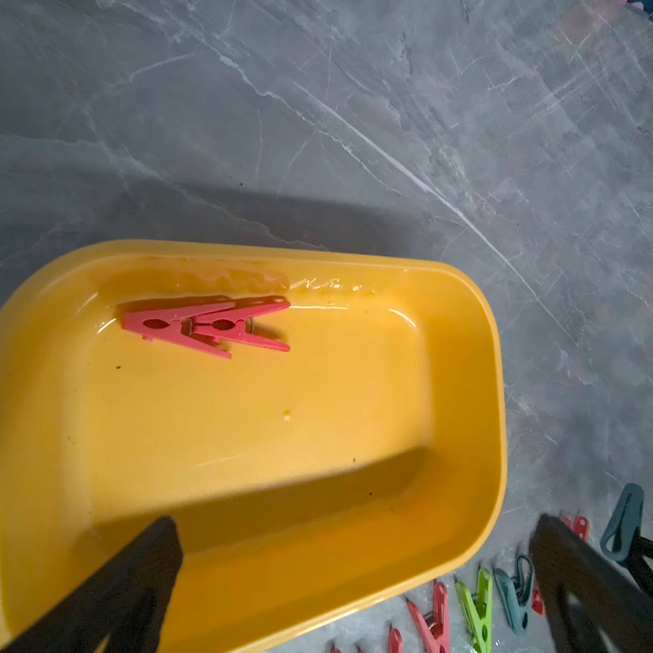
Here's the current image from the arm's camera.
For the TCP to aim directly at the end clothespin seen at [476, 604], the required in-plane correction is 89 mm right and 224 mm down.
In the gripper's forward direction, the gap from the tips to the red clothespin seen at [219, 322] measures 124 mm.
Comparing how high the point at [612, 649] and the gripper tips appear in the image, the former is lower.
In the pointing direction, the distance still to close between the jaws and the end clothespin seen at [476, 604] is 103 mm.
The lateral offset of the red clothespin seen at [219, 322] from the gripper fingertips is 82 mm left.
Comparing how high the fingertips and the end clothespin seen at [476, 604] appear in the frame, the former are higher.
